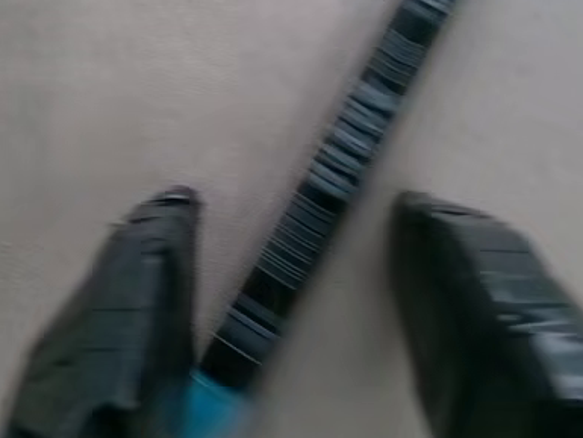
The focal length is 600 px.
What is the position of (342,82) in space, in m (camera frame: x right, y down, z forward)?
(0.009, -0.024, 0.106)

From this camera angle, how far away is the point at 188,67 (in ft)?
0.344

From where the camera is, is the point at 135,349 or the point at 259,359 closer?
the point at 135,349

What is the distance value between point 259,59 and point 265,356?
0.167 ft

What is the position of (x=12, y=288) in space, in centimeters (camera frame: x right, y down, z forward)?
(-4.8, 1.2, 10.0)

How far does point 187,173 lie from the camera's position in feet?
0.339

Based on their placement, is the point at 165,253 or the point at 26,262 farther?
the point at 26,262

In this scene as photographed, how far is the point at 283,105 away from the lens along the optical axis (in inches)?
4.13

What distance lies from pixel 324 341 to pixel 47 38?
0.073 meters

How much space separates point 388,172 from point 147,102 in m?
0.044

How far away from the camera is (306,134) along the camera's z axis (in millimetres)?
105

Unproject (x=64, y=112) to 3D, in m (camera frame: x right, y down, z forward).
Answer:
(-0.041, -0.019, 0.103)

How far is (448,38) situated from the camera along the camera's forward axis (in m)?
0.106

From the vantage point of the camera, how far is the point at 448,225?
8.1 cm

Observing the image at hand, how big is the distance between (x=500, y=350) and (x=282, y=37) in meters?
0.065

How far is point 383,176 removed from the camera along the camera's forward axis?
0.103 metres

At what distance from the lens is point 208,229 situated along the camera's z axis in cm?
10.2

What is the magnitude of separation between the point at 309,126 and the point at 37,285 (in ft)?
0.180

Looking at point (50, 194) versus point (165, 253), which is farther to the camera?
point (50, 194)

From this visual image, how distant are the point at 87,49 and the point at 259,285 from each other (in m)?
0.053

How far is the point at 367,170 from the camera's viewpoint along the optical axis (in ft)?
0.330
